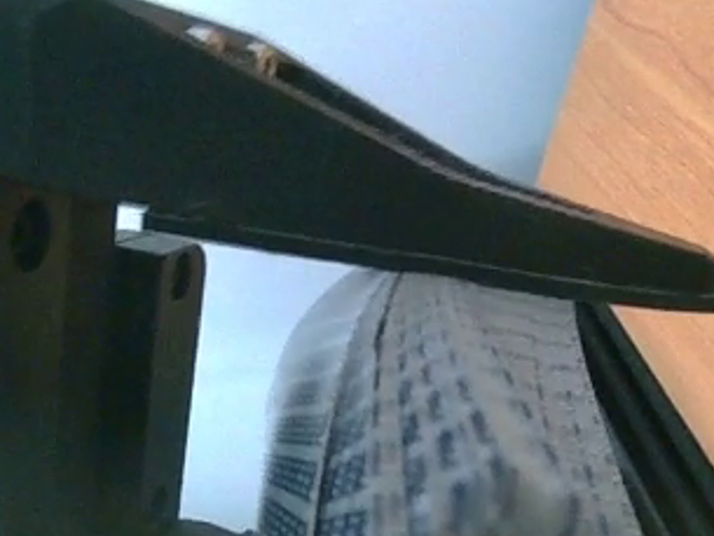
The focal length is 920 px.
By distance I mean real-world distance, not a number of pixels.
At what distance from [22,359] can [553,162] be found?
40.5 cm

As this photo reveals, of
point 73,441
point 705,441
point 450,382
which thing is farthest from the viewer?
point 705,441

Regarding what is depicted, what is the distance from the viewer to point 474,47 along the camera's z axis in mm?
500

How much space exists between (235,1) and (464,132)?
0.14 metres

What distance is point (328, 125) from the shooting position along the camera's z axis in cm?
9.0

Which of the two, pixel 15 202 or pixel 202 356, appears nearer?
pixel 15 202

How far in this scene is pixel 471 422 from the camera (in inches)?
2.86

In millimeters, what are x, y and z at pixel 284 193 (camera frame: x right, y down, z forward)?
(-7, -7, 91)

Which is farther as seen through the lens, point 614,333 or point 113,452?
point 614,333

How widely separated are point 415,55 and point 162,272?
390mm

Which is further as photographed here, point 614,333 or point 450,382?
point 614,333

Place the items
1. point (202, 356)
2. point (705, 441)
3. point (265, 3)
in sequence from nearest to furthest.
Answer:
point (705, 441) → point (265, 3) → point (202, 356)

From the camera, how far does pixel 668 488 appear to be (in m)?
0.33

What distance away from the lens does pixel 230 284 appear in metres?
0.55

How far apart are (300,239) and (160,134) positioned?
0.02 meters

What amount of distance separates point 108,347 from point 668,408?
25.7 centimetres

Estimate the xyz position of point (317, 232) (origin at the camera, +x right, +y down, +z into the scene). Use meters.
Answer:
(-0.004, -0.003, 0.092)

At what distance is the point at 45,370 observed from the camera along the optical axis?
10.5 cm

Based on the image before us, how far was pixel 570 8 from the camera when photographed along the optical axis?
49.1 centimetres

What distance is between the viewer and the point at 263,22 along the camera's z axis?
0.49 metres

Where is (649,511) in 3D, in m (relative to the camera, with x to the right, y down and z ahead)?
(0.110, 0.091, 0.338)

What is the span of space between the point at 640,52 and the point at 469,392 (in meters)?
0.35

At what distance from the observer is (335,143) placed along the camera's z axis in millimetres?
90
